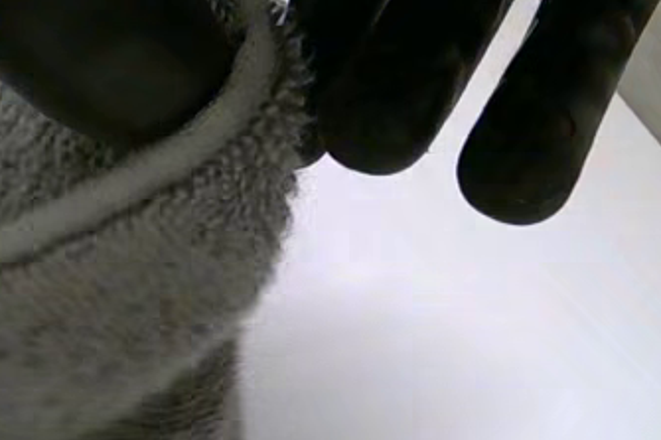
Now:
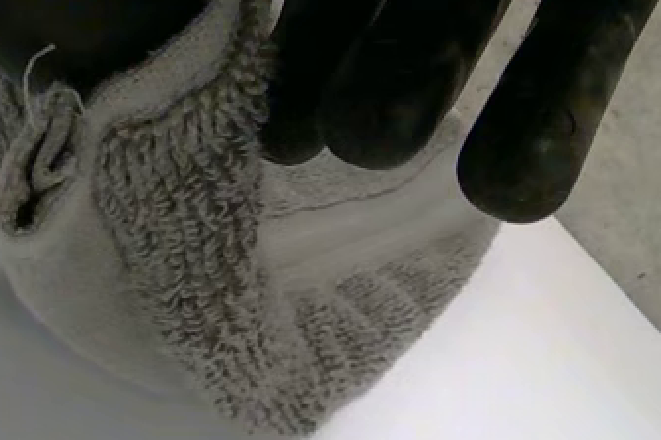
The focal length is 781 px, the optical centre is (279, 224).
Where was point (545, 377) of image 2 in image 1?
out of view
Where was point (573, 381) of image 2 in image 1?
out of view
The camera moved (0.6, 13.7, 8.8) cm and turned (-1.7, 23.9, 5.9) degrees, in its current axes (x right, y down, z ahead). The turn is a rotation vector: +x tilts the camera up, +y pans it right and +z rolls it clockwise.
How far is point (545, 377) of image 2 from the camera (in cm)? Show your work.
Same point in image 1: out of view, so can't triangulate
Estimated depth ~ 37.6 cm
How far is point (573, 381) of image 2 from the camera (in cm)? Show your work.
Same point in image 1: out of view, so can't triangulate
Estimated depth ~ 39.5 cm
